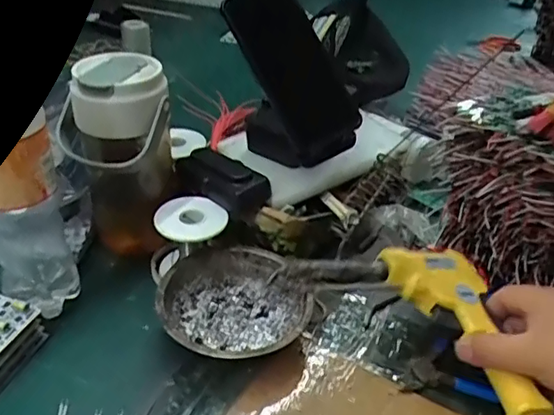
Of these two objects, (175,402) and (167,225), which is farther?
(167,225)

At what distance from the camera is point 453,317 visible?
1.340 ft

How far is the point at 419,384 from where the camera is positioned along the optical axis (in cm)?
42.4

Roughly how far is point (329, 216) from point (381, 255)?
0.301ft

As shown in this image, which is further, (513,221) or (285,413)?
(513,221)

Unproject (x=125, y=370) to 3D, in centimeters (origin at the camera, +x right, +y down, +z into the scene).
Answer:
(-12.0, 12.9, 42.2)

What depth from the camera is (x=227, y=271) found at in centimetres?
50.4

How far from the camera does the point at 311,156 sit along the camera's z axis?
513 mm

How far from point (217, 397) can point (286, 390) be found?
0.174 feet

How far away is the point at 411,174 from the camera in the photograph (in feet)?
2.222

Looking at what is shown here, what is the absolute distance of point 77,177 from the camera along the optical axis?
1.758 ft

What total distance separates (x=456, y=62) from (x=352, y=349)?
64.8 centimetres

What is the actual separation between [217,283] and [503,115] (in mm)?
310

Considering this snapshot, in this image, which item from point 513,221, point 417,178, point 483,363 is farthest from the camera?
point 417,178

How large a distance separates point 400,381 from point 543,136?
23.5cm

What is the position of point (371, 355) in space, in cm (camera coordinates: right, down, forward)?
(7.9, 12.5, 45.2)

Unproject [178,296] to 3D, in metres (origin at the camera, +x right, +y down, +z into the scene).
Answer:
(-0.086, 0.078, 0.469)

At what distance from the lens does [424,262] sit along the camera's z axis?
43.3 cm

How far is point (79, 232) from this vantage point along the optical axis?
0.529 meters

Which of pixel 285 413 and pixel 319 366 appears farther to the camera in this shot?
pixel 319 366

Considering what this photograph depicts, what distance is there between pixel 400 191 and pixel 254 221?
0.719 ft

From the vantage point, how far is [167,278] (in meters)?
0.457

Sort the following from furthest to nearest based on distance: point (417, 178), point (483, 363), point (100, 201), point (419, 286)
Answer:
point (417, 178) → point (100, 201) → point (419, 286) → point (483, 363)
